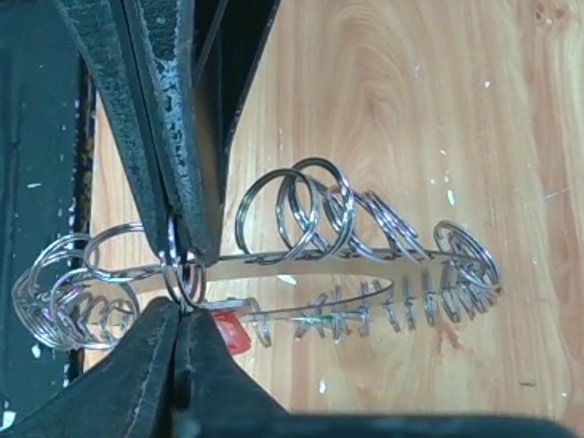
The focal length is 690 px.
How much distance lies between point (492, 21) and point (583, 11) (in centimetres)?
4.9

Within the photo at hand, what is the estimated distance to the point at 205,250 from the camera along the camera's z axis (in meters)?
0.139

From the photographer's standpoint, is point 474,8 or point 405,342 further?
point 474,8

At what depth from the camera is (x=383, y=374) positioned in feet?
1.215

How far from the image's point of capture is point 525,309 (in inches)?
14.67

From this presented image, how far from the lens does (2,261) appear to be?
40.9 cm

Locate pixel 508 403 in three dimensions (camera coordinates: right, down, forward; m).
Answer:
(0.108, 0.094, 0.361)

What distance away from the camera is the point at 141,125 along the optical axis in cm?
12.8

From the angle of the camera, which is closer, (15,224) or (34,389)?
(34,389)

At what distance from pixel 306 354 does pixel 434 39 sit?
0.199 metres

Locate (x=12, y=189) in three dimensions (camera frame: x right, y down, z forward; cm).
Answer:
(-18.0, -1.9, 42.2)

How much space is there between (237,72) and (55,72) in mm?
322

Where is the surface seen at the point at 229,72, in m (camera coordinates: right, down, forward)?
(-0.015, -0.034, 0.159)

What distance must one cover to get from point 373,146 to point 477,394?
0.146 metres

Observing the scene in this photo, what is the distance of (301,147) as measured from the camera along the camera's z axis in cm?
41.0

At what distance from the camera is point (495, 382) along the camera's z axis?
36.4 centimetres

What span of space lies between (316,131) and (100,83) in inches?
11.46

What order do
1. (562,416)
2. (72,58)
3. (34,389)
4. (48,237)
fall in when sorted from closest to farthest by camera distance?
(562,416) → (34,389) → (48,237) → (72,58)

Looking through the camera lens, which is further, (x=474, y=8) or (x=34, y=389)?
(x=474, y=8)

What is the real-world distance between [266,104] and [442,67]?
0.341ft

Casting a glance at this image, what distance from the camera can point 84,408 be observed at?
87 mm

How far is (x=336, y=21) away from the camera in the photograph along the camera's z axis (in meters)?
0.430

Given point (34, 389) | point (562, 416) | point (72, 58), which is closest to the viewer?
point (562, 416)
